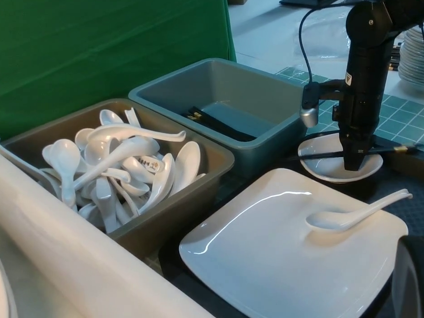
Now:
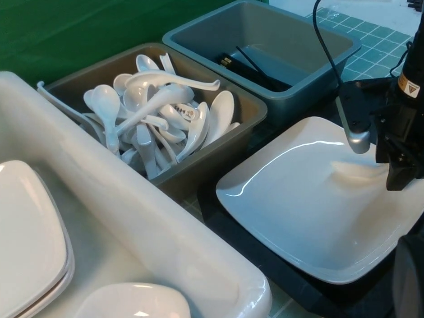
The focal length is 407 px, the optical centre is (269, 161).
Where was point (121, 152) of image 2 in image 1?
[79, 207]
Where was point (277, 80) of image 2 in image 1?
[246, 133]
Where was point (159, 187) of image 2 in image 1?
[119, 241]
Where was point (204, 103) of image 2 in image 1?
[169, 155]
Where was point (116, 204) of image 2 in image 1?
[67, 261]
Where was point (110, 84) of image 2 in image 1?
[72, 138]
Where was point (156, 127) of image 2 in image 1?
[118, 180]
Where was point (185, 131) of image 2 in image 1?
[149, 184]
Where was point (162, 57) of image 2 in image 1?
[127, 111]
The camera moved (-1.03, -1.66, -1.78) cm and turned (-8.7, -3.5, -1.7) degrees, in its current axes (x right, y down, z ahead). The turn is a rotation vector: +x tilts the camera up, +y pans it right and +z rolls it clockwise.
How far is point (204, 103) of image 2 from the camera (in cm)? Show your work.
Match in image 1: (169, 155)
Lens distortion: small
With the camera's turn undone = (169, 155) rotated by (8.7, 3.5, 1.7) degrees = (195, 90)
Shift in y = 90 − 103 = -13 px
Pixels from centre = 90 − 161 = -71 px
Depth = (focal length × move down − pixels from centre × move ahead) ÷ shift = (407 × (-1.66) − (-71) × (-1.78)) ÷ (-13) = (-675.62 − 126.38) ÷ (-13) = -802 ÷ (-13) = 61.7 cm
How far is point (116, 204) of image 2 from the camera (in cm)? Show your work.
Match in image 1: (67, 261)
Lens distortion: small
With the camera's turn undone = (67, 261) rotated by (8.7, 3.5, 1.7) degrees = (100, 190)
Shift in x = 100 − 116 = -16 px
Pixels from centre = 100 − 269 = -169 px
Depth = (focal length × move right − pixels from centre × move ahead) ÷ shift = (407 × (-1.03) − (-169) × (-1.78)) ÷ (-16) = (-419.21 − 300.82) ÷ (-16) = -720.03 ÷ (-16) = 45.0 cm
